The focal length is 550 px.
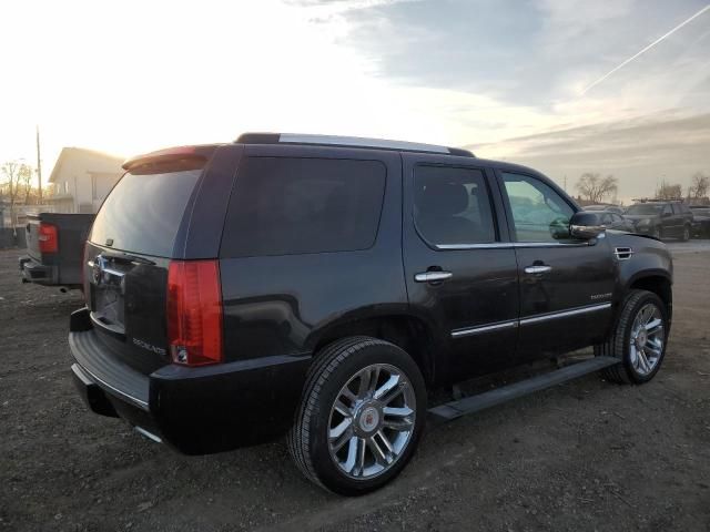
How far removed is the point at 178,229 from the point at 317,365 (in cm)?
96

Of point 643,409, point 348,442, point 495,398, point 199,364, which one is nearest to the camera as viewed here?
point 199,364

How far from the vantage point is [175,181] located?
286cm

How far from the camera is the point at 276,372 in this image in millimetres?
2641

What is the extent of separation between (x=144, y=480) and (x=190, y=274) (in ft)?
4.58

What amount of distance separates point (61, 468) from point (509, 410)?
301 cm

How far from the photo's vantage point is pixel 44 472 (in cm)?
315

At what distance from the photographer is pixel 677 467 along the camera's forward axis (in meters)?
3.30

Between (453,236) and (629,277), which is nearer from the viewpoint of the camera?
(453,236)

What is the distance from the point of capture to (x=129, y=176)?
3.47 meters

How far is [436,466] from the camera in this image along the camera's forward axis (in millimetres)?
3301

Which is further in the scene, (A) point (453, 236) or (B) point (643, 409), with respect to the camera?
(B) point (643, 409)

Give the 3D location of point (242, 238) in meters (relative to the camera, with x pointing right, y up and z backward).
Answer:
(-0.53, 0.13, -2.62)

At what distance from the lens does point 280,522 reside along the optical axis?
2.73 m

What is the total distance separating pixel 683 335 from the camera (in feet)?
21.1

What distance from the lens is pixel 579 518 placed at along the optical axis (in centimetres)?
277

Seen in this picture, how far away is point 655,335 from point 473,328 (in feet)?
8.06

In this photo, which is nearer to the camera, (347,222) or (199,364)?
(199,364)

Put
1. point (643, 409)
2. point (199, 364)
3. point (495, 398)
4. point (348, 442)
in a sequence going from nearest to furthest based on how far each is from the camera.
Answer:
point (199, 364) < point (348, 442) < point (495, 398) < point (643, 409)

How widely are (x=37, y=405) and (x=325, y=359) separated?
2.63m

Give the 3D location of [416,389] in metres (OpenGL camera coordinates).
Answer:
(0.35, -0.70, -3.13)

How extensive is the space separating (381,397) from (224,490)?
100 centimetres

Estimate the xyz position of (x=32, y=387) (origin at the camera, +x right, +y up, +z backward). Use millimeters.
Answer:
(-2618, -987, -4496)
